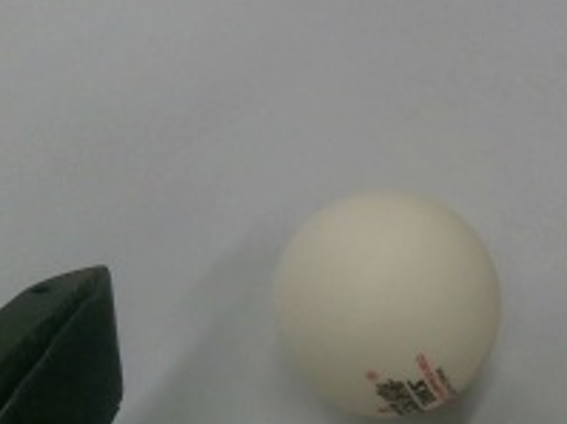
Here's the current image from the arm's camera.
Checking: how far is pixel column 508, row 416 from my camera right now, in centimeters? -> roughly 11.8 centimeters
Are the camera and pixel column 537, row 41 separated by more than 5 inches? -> yes
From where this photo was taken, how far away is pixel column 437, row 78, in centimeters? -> roughly 17.8 centimeters
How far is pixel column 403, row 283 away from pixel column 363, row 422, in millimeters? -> roughly 38 millimeters
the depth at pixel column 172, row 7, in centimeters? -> roughly 18.9 centimeters
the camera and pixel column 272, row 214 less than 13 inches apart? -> yes
